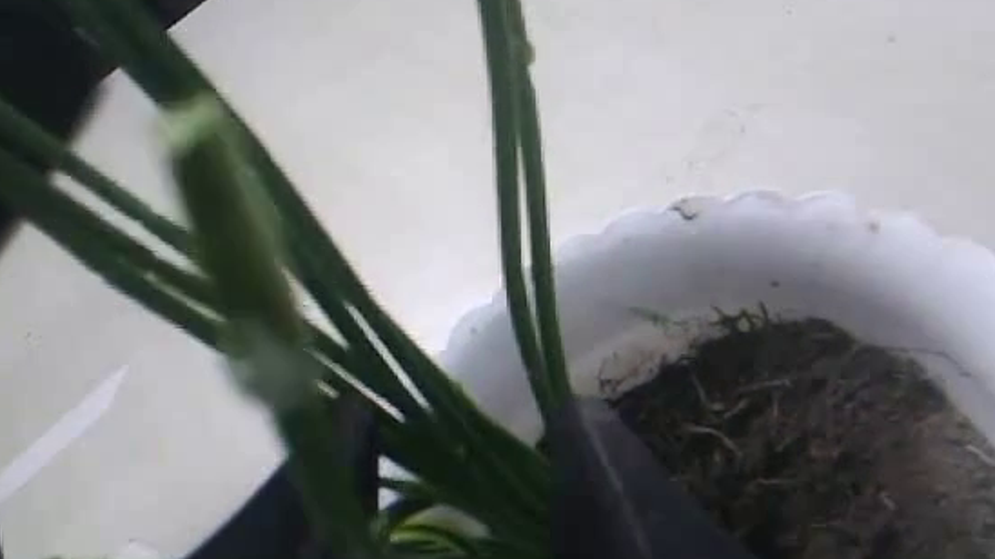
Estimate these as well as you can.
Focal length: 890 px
need to line up on the pot at <645, 285>, how much each way
[A] left: 3 centimeters, up: 0 centimeters
[B] right: 3 centimeters, up: 0 centimeters
B

what's the forward distance to the pot at <645, 285> from the fingertips along the gripper's pointing direction
[A] 5 centimeters
[B] 3 centimeters
A

